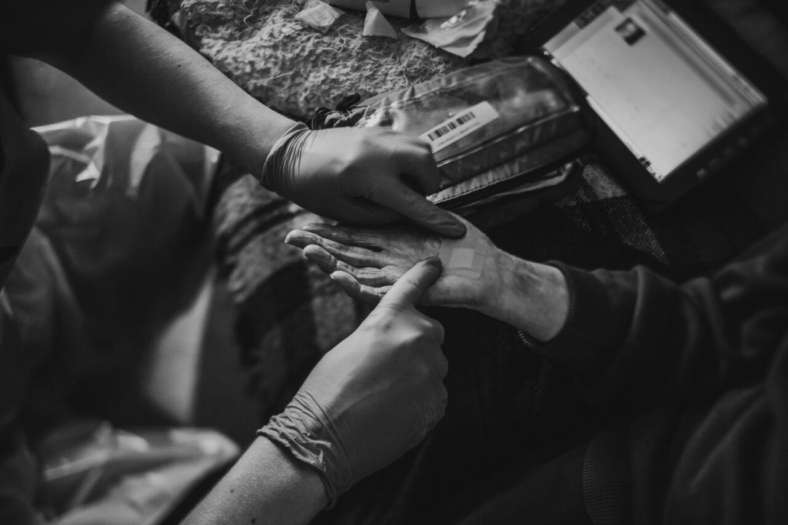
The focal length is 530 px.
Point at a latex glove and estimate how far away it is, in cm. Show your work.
Pixel: (370, 391)
Edge pixels: (318, 471), (439, 261)
Size in pixels = √((439 - 318)² + (471 - 261)²) = 242 px
Actual size ≈ 18.4 cm
Distance = focal length · actual size / size in pixels = 530 · 18.4 / 242 = 40.3 cm
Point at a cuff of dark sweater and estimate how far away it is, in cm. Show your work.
Pixel: (580, 325)
Edge pixels: (574, 371), (585, 271)
Size in pixels = √((585 - 574)² + (371 - 271)²) = 101 px
Actual size ≈ 7.7 cm
Distance = focal length · actual size / size in pixels = 530 · 7.7 / 101 = 40.4 cm
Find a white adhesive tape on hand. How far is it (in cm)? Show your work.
Pixel: (461, 261)
Edge pixels: (438, 253), (481, 269)
Size in pixels = √((481 - 438)² + (269 - 253)²) = 46 px
Actual size ≈ 3.9 cm
Distance = focal length · actual size / size in pixels = 530 · 3.9 / 46 = 44.9 cm
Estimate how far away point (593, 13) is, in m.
0.561
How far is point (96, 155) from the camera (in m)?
0.527
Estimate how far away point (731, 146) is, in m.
0.494
